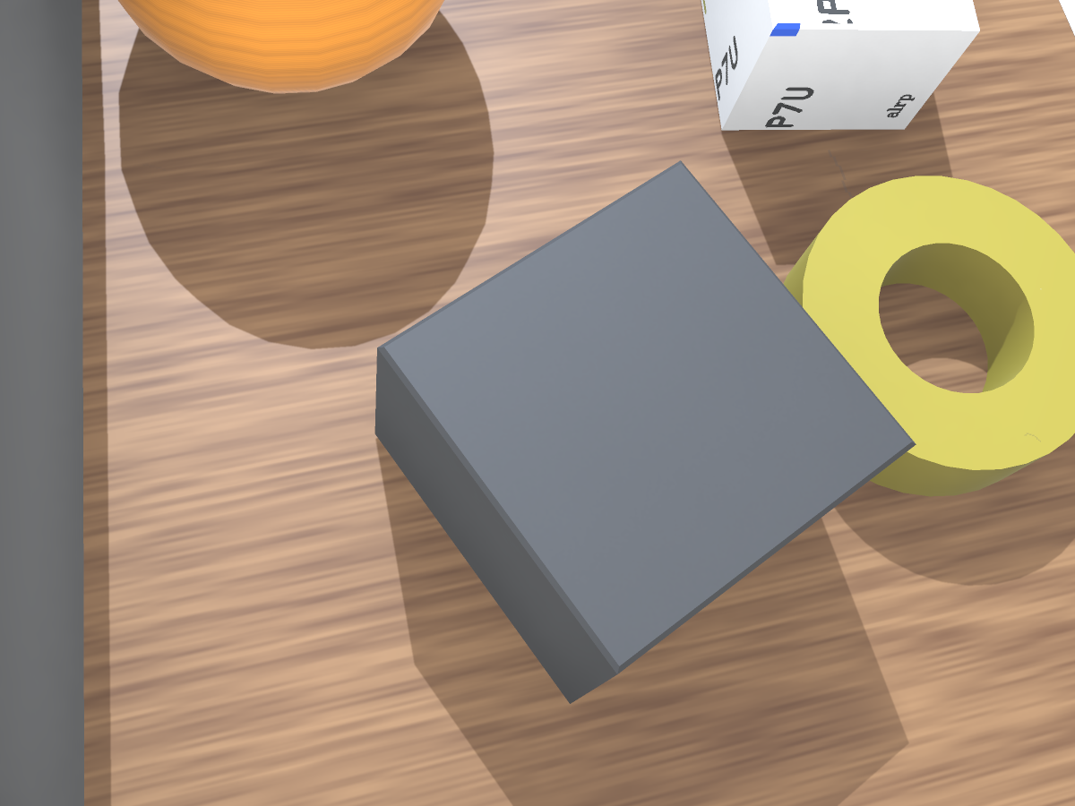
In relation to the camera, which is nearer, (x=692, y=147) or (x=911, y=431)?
(x=911, y=431)

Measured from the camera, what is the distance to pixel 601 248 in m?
0.201

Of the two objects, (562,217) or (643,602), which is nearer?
(643,602)

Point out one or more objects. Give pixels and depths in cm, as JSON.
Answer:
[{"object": "box", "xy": [626, 425], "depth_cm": 19.1}]

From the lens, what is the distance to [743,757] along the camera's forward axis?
222mm

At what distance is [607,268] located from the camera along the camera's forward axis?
0.200 m

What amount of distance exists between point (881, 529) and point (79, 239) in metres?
0.167

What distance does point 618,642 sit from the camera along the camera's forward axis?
17.9 centimetres

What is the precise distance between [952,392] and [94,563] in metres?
0.163

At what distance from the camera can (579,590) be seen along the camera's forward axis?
0.594 ft

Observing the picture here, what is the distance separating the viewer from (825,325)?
0.232 meters

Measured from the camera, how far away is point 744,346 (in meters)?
0.198

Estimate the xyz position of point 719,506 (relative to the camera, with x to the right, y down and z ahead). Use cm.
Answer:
(2.8, 1.6, 18.9)

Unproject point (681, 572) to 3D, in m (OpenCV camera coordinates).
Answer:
(0.022, 0.026, 0.184)

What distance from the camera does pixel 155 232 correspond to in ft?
0.789

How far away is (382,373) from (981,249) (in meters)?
0.126

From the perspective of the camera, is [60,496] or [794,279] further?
[794,279]

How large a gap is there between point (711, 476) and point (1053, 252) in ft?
0.339
